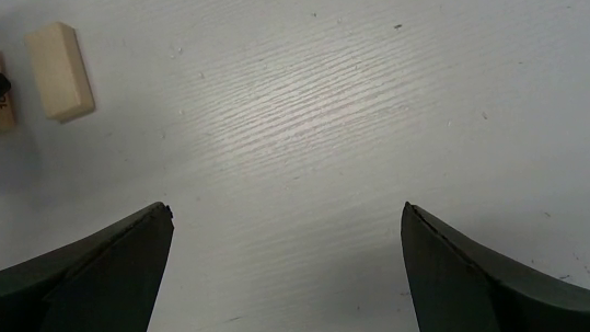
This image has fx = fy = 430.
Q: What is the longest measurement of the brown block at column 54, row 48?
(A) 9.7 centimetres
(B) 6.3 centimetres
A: (B)
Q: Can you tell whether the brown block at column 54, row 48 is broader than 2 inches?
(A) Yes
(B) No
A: (B)
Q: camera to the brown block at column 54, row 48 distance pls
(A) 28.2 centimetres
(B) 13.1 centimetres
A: (A)
